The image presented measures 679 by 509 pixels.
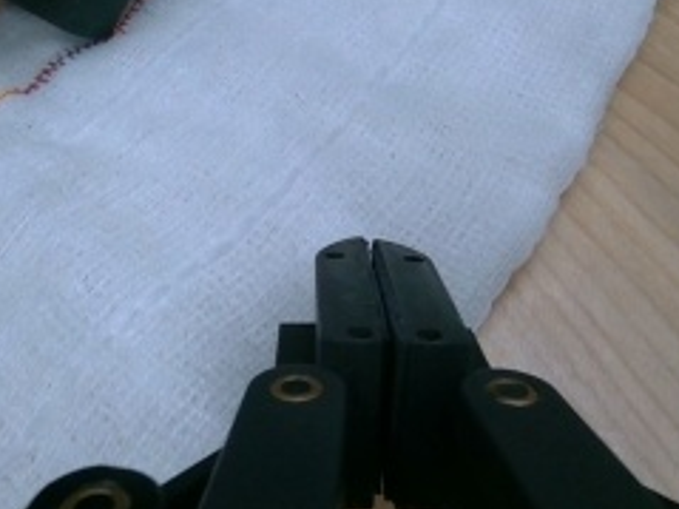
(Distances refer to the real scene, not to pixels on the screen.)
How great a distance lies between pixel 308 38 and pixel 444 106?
0.136 feet

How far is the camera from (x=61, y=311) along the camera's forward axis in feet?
0.32

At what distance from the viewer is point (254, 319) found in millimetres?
98

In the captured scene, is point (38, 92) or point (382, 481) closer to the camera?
point (382, 481)

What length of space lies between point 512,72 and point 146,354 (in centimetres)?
10.3

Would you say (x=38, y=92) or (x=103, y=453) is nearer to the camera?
(x=103, y=453)

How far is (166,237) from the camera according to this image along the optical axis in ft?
0.34

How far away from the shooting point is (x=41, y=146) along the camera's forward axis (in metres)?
0.13

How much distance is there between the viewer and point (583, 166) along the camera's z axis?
0.14 meters

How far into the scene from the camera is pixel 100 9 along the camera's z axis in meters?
0.14

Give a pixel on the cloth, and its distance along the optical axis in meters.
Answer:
[186, 203], 0.111 meters

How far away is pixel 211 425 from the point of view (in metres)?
0.09

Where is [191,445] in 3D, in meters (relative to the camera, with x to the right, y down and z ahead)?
(-0.021, 0.028, 0.088)

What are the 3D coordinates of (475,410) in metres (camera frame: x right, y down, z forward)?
(0.014, 0.017, 0.065)

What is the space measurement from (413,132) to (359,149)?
0.47 inches

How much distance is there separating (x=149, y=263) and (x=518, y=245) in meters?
0.07

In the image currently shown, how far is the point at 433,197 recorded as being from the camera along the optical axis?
114 millimetres
